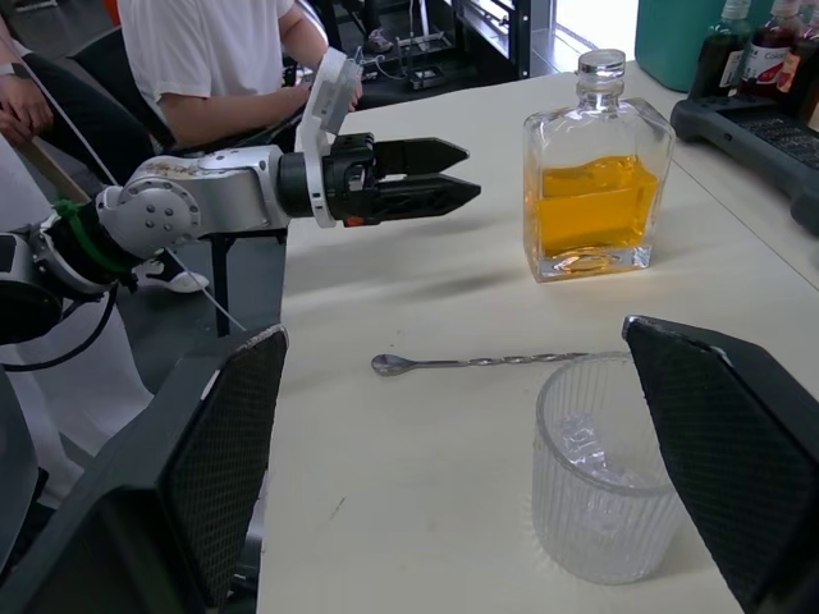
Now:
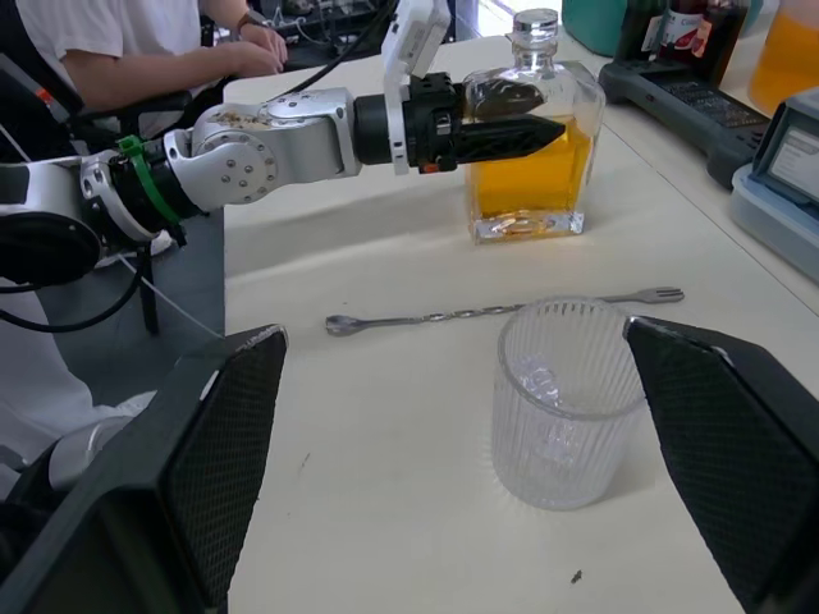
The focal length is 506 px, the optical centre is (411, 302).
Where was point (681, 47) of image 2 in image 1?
[765, 82]
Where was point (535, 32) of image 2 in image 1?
[601, 73]
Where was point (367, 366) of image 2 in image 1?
[411, 408]
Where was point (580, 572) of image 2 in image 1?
out of view
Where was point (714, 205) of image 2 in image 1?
[798, 252]
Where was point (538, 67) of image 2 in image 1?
[603, 107]
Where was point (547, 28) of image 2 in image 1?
[613, 69]
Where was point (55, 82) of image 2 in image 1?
[155, 122]
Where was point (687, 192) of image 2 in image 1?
[767, 237]
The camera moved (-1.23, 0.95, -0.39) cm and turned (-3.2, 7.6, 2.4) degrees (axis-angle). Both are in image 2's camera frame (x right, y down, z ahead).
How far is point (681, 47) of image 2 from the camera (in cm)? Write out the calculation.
Match in image 1: (765, 82)
Lens distortion: small
Without the rotation = (765, 82) rotated by (3.2, -7.6, -2.4) degrees = (671, 54)
Shift in x = 671 - 681 = -10 px
Pixels from centre = 671 - 411 = 260 px
Depth = (focal length * move right - pixels from centre * move ahead) / shift = (506 * (-1.23) - 260 * (-0.39)) / (-10) = (-622.38 - (-101.4)) / (-10) = -520.98 / (-10) = 52.1 cm
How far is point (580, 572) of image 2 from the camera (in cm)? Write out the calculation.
Match in image 1: out of view, so can't triangulate
Depth by eye ≈ 24.0 cm
